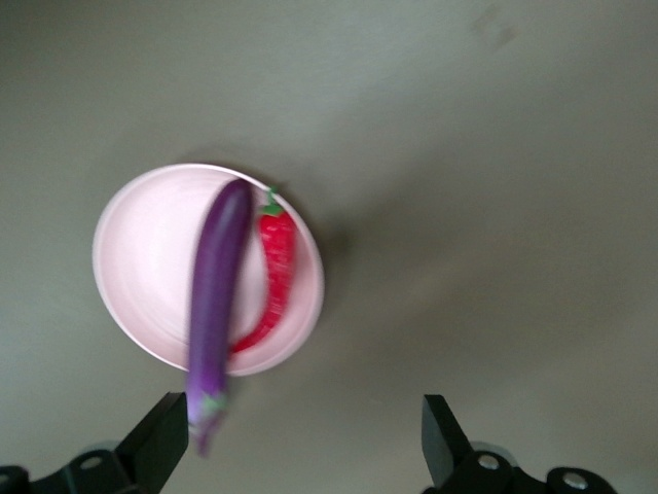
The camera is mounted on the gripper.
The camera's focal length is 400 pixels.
pre-approach TCP alignment for the purple eggplant seen at (217, 297):
Left 9 centimetres, then up 1 centimetre.
the red chili seen at (276, 273) separation from fingertips:
19 centimetres.
move to the pink plate seen at (139, 257) in tool frame:
Left 17 centimetres, then up 4 centimetres, then forward 20 centimetres.
